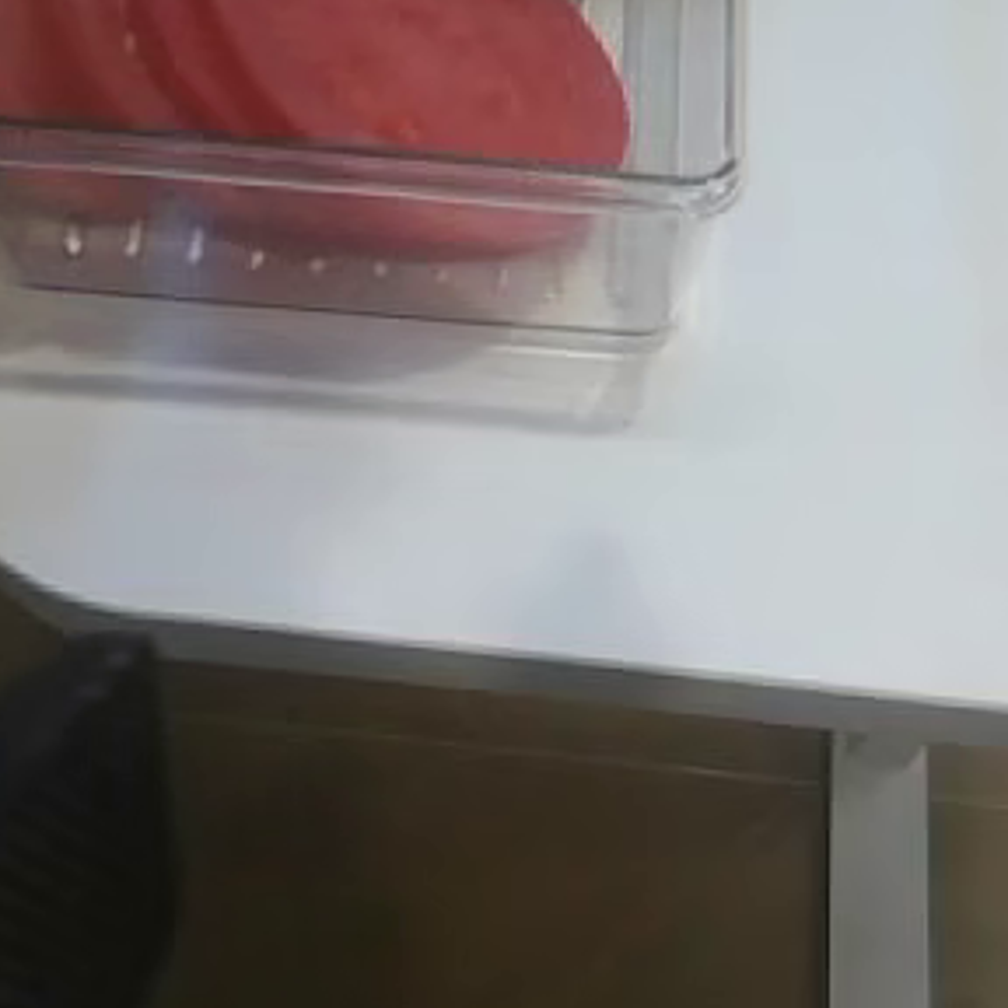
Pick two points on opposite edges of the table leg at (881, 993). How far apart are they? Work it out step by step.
Actual span ≈ 6.5 cm
Edge pixels: (827, 993), (929, 993)
Span in the image = 929 − 827 = 102 px
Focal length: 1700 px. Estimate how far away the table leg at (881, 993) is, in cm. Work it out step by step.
Depth = focal length × actual span / span in the image = 1700 × 6.5 / 102 = 108.3 cm
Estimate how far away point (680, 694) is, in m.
0.284
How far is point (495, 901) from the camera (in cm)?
111.9
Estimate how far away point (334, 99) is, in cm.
27.9
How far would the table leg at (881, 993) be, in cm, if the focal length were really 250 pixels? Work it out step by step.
Depth = focal length × actual span / span in the image = 250 × 6.5 / 102 = 15.9 cm
